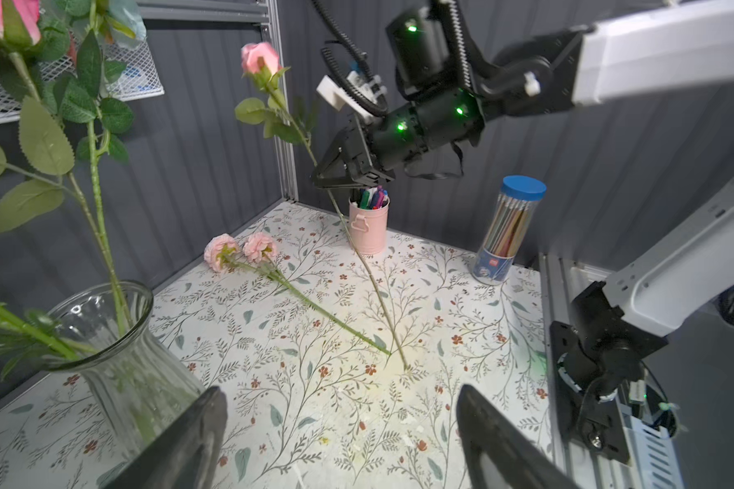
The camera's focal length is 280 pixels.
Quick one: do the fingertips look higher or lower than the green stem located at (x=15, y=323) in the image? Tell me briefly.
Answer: In the image, the fingertips appear lower than the green stem located at (x=15, y=323).
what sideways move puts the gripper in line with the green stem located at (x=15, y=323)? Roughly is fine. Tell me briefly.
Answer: Should be 25 cm left.
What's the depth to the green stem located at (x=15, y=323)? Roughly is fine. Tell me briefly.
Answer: That's 21 cm.
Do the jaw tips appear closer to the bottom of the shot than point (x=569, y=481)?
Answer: No.
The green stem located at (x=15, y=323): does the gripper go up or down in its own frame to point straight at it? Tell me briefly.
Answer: It's down.
